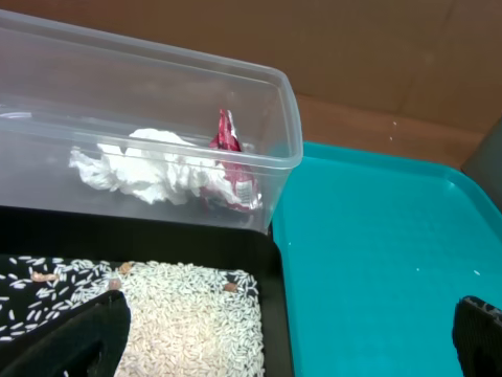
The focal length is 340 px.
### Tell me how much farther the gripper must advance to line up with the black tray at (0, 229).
12.6 centimeters

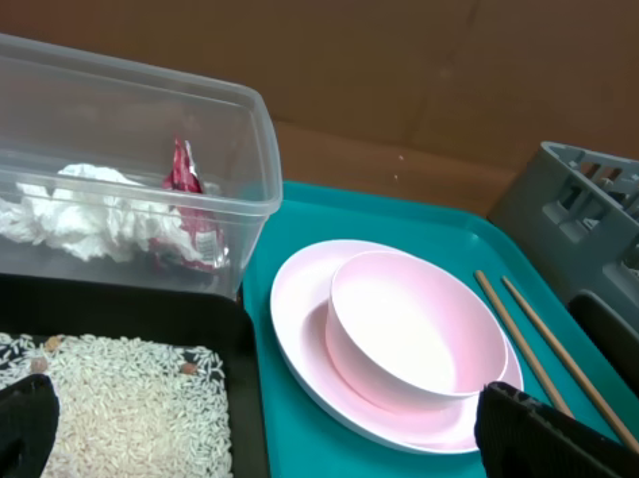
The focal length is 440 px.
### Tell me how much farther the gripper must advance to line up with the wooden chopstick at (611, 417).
16.2 centimeters

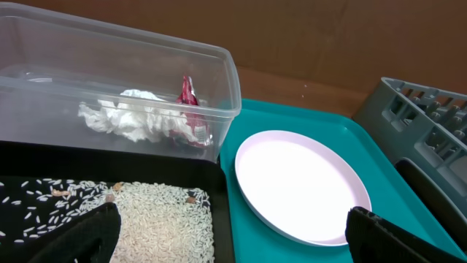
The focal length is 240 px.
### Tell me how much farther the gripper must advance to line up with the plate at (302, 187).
18.4 centimeters

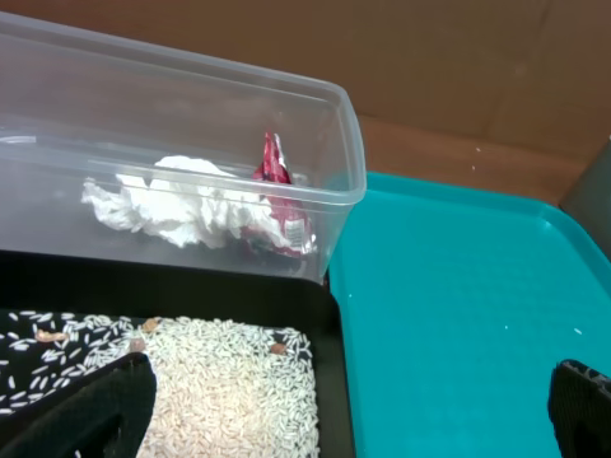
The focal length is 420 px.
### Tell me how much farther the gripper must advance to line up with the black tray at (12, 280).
12.7 centimeters

